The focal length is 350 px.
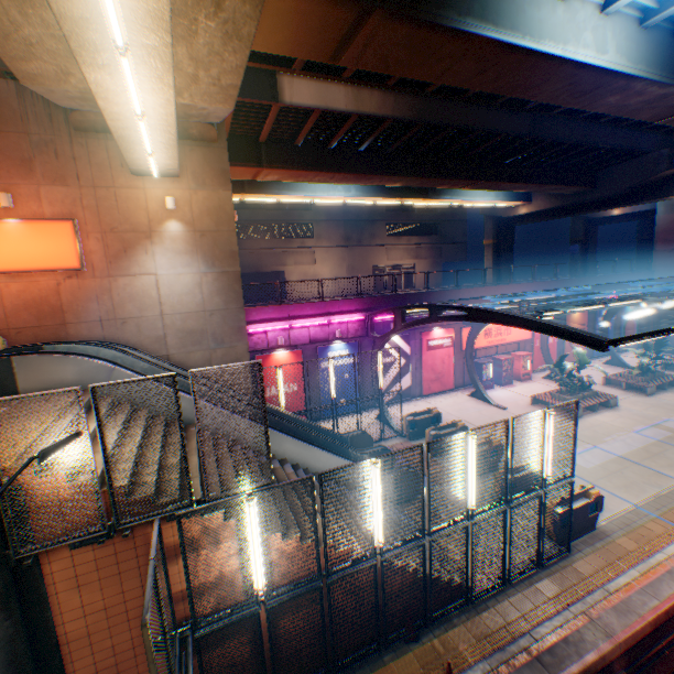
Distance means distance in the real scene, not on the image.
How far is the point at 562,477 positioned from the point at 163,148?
1454 cm

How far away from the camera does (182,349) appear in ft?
44.8

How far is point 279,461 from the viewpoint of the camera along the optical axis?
1096cm

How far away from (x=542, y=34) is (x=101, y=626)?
51.4ft

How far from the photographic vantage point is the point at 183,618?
6.53 meters

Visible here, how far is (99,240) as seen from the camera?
39.8 feet

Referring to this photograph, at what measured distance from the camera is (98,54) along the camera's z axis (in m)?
5.70

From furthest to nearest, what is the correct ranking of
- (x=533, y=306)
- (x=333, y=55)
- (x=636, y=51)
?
1. (x=533, y=306)
2. (x=636, y=51)
3. (x=333, y=55)

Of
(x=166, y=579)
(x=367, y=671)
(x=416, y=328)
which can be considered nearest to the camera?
(x=166, y=579)

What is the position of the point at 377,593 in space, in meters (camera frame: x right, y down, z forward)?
(0.90, 5.71, 7.90)

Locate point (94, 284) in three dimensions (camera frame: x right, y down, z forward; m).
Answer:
(-8.43, -1.82, 12.25)

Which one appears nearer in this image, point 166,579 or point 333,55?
point 166,579

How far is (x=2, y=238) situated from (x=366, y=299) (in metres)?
15.9

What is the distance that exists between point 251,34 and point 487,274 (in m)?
36.3

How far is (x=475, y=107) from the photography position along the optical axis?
17398 millimetres

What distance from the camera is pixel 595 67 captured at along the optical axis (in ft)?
31.8

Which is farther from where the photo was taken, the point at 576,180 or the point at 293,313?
the point at 576,180

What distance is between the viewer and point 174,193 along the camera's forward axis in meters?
12.8

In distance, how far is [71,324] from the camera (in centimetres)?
1215

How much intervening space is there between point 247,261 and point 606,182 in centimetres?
3233

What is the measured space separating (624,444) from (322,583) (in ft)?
54.4

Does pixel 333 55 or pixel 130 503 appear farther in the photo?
pixel 333 55

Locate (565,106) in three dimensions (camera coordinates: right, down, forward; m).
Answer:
(7.87, -7.95, 12.05)
